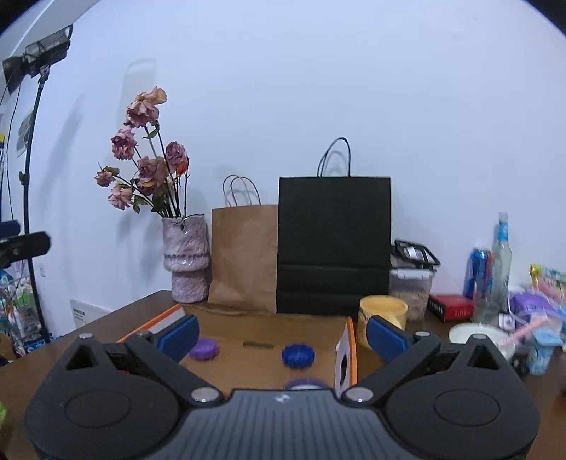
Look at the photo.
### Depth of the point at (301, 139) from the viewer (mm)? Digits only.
650

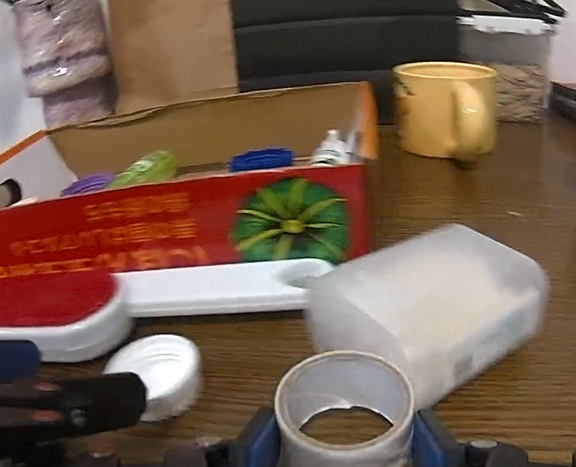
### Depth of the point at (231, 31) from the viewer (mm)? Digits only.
585

